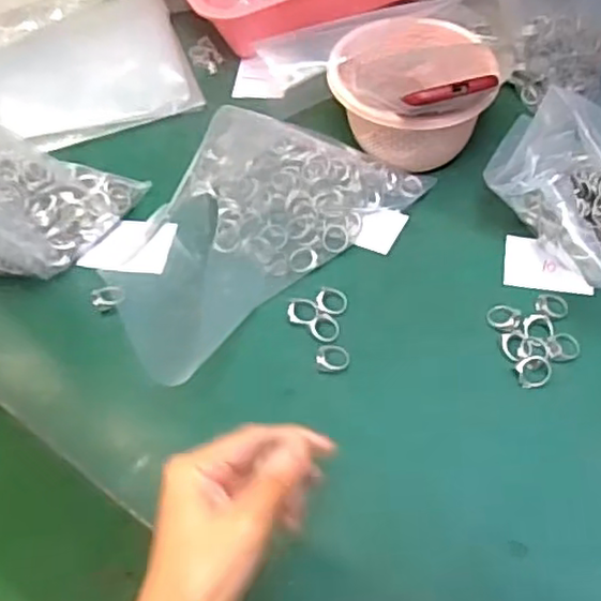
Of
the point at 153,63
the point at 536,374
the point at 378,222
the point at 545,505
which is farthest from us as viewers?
the point at 153,63

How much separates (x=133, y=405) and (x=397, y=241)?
0.253 m

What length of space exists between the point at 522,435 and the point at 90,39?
1.934ft

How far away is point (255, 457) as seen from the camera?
1.203ft

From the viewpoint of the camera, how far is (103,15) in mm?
789

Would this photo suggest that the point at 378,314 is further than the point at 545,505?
Yes

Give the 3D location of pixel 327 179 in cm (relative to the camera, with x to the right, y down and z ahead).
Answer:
(2.6, -10.9, 64.1)

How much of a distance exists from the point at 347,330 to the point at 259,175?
0.178 metres

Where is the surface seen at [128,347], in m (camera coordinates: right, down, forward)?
(-0.129, 0.037, 0.574)

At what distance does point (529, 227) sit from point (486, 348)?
0.454 ft

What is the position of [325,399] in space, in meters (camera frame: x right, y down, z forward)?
(0.020, 0.073, 0.527)

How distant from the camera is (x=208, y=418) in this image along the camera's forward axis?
1.749ft

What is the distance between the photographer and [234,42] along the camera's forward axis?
2.604ft

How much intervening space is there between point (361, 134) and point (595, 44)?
11.17 inches

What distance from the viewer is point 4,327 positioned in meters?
0.602

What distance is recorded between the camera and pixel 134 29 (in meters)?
0.780

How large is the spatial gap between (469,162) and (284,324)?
0.814ft

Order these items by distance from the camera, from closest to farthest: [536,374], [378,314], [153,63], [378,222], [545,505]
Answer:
1. [545,505]
2. [536,374]
3. [378,314]
4. [378,222]
5. [153,63]

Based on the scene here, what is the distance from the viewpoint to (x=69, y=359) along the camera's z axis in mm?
577

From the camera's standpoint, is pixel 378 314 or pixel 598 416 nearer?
pixel 598 416

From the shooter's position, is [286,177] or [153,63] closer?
[286,177]

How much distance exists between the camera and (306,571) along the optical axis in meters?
0.449

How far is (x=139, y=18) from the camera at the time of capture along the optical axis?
79.2cm
